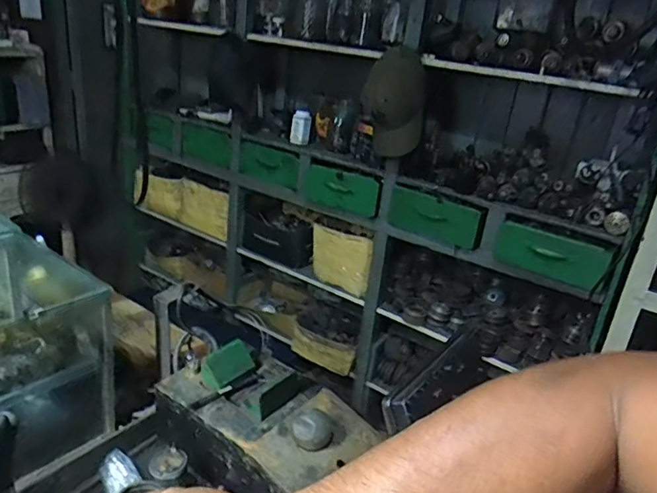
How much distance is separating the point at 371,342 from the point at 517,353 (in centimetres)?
46.7

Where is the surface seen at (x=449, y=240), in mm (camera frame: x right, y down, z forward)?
(327, -15, 1422)

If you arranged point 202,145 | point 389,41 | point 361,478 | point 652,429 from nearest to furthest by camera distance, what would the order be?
1. point 652,429
2. point 361,478
3. point 389,41
4. point 202,145

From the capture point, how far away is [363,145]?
1616mm

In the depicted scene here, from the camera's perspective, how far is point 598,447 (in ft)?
0.992

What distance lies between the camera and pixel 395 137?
141.9cm

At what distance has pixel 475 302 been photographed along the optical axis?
154.3 cm

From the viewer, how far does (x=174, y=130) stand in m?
1.954

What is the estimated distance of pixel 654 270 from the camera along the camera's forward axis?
1001 millimetres

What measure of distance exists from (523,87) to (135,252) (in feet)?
5.767

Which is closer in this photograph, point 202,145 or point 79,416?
point 79,416

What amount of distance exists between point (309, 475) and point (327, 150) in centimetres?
117.2

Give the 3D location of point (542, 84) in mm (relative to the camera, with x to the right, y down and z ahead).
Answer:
(521, -392, 1281)

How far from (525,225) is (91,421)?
3.391 feet

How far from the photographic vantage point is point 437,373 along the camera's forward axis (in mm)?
633

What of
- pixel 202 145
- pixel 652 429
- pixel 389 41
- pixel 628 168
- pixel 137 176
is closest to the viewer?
pixel 652 429

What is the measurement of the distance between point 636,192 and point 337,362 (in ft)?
3.401

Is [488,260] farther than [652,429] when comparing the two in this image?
Yes

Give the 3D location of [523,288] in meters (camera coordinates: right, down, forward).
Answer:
(0.563, 0.121, 1.522)

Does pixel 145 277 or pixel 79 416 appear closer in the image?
pixel 79 416

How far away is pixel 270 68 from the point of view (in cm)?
190.3

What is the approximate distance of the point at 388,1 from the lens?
1.539 meters

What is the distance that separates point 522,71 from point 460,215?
1.247 ft
